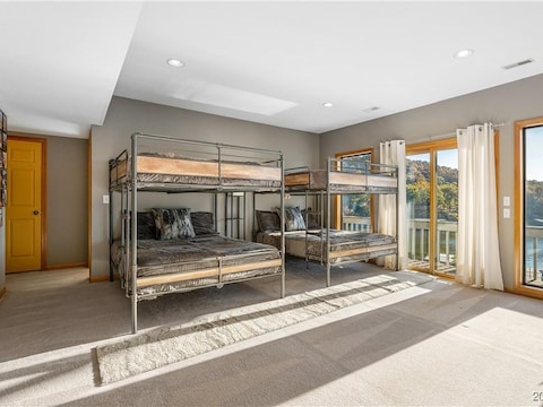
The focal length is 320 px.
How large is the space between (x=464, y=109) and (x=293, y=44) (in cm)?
275

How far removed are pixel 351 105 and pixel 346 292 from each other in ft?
9.24

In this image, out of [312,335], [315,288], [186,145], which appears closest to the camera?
[312,335]

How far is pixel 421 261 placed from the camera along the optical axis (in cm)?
498

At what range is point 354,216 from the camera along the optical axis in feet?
20.3

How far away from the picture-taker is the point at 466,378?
1995mm

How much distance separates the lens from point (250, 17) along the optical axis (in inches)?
102

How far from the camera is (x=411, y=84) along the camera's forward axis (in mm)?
3894

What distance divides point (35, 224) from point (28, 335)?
323 cm

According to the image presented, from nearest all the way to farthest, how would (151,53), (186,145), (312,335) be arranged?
(312,335) → (151,53) → (186,145)

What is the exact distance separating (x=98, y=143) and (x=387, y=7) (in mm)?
4131

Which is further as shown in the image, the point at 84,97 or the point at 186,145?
the point at 186,145

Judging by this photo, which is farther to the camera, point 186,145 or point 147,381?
point 186,145

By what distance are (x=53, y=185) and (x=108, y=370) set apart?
440 cm

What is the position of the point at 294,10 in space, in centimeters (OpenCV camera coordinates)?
(19, -149, 246)

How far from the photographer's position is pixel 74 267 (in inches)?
227

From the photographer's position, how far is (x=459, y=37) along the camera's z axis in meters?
2.72

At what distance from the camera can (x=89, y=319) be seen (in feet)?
10.8

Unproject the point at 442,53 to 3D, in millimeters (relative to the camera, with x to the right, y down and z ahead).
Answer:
(1721, -1504, 3037)

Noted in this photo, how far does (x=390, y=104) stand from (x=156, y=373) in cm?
449

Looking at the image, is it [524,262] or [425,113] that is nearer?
[524,262]

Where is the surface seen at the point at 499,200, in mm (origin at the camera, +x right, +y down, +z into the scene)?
(2934, -37, 3819)

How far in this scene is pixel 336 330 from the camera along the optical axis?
2.81 metres
